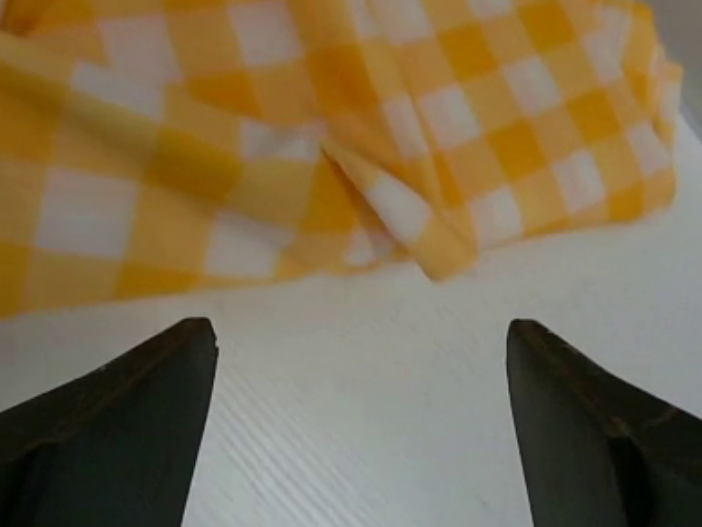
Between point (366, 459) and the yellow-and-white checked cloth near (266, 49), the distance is 7 inches.
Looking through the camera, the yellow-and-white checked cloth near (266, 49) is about 12 inches away.
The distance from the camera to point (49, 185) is 8 inches.
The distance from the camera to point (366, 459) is 11 inches.
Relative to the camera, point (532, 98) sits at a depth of 14 inches.
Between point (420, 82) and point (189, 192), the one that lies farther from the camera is point (420, 82).
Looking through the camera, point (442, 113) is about 13 inches away.
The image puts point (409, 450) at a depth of 12 inches.
